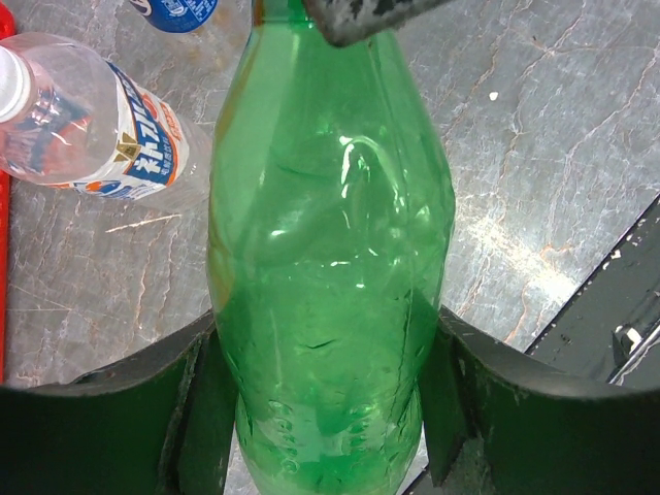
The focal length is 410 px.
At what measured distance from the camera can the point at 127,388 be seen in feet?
0.215

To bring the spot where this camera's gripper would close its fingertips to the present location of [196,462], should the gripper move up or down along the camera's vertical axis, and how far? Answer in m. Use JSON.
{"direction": "down", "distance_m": 0.028}

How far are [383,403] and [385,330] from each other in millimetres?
21

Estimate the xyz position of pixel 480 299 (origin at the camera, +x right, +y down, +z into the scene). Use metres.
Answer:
(0.116, 0.041, 0.324)

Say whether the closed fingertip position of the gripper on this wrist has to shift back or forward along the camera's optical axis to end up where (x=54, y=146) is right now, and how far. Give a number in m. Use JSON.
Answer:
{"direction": "forward", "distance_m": 0.030}

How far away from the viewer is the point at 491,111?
0.323m

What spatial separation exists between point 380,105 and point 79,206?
0.357m

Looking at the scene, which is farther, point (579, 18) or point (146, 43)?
point (146, 43)

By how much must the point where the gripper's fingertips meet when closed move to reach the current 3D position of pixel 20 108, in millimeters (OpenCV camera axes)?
(-126, -76, 12)

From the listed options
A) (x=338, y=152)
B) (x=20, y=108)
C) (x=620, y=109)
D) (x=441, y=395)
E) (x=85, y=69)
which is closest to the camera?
(x=338, y=152)

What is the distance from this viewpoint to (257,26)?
7.4 centimetres

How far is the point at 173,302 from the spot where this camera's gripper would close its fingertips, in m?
0.237

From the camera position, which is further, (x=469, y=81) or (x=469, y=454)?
(x=469, y=81)

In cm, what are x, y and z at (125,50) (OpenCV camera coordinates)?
(-18.1, -17.1, 34.4)

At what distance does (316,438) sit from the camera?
9.3cm

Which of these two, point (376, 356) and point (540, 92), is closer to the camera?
point (376, 356)

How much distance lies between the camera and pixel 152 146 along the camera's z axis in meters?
0.220

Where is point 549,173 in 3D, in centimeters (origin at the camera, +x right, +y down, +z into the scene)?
(17.0, -6.0, 32.0)

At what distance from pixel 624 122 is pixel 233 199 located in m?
0.356

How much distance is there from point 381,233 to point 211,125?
0.304m

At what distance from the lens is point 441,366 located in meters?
0.107

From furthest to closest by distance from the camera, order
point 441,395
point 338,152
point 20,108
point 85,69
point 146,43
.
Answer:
point 146,43, point 85,69, point 20,108, point 441,395, point 338,152

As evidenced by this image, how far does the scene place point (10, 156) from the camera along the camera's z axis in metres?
0.176

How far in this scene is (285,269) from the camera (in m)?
0.074

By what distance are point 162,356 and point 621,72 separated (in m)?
0.385

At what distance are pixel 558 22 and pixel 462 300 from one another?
23.6 centimetres

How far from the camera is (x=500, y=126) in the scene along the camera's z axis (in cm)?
32.3
